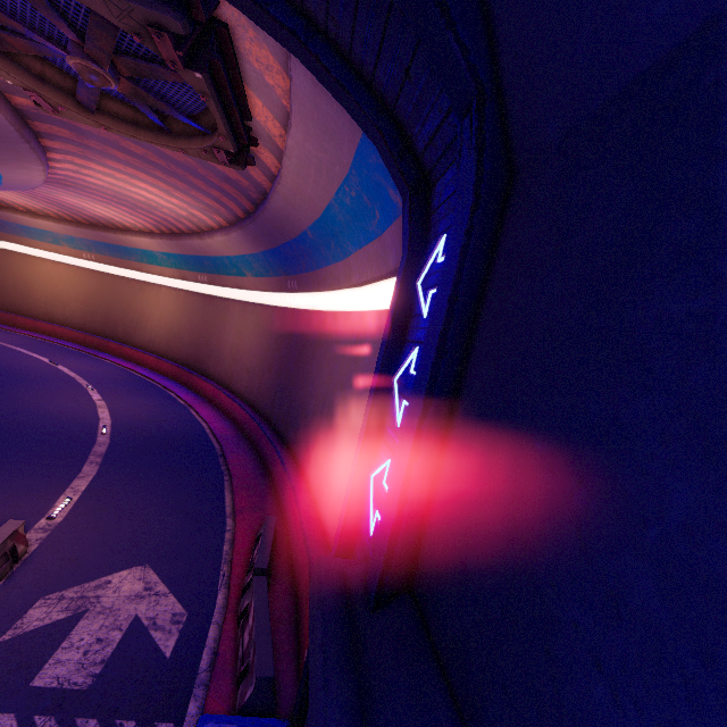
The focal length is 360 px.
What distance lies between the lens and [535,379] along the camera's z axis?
2.23m

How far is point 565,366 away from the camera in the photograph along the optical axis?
6.57ft

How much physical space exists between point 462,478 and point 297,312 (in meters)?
16.7

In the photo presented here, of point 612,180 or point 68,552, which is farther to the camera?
point 68,552

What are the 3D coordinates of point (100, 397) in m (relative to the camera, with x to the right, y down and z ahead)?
(-15.87, 2.02, 21.94)

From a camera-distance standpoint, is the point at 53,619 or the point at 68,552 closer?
the point at 53,619

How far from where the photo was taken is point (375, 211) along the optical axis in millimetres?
8211

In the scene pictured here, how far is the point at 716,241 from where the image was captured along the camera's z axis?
53.8 inches

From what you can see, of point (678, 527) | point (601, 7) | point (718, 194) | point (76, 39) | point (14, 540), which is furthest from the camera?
point (14, 540)

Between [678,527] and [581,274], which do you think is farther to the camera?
[581,274]

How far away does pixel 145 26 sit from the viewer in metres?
5.83

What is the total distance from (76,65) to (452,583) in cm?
1115

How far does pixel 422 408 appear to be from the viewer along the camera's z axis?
326 cm

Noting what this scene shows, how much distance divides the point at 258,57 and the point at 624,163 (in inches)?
319

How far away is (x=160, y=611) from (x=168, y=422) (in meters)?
14.1

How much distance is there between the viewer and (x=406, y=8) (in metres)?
3.24

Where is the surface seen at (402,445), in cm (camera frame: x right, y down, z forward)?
(38, 80, 353)

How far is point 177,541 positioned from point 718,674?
39.9 feet

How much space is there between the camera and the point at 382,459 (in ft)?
16.3

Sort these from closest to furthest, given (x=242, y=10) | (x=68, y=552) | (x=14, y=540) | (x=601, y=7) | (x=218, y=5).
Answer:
(x=601, y=7) → (x=242, y=10) → (x=218, y=5) → (x=14, y=540) → (x=68, y=552)

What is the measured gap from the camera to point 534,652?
1771 mm

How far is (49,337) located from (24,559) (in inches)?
1448

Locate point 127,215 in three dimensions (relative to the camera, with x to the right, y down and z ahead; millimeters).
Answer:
(-17467, -10985, 26938)
